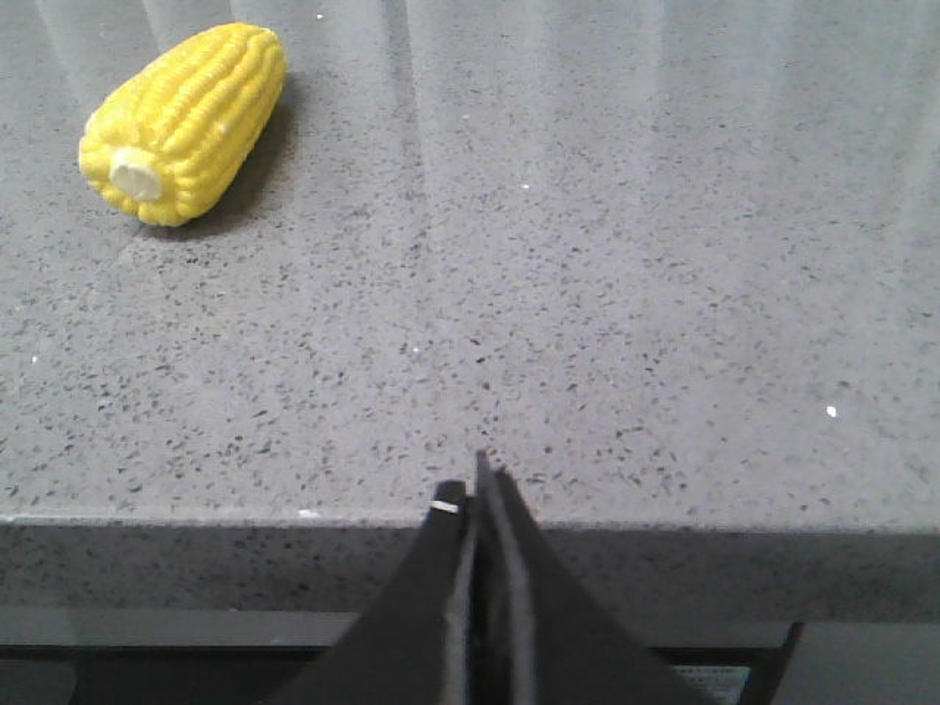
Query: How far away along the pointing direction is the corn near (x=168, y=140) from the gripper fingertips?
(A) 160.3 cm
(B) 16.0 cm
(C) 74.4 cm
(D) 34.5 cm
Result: (B) 16.0 cm
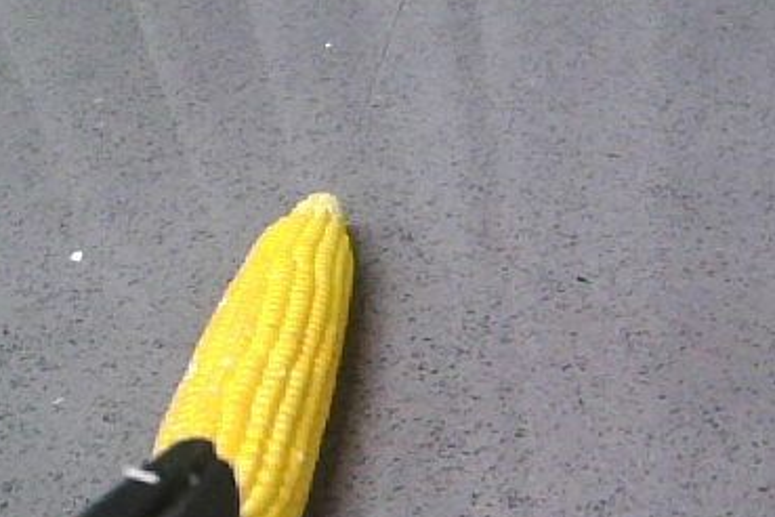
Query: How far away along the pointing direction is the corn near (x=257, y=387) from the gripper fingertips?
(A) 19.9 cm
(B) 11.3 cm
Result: (A) 19.9 cm
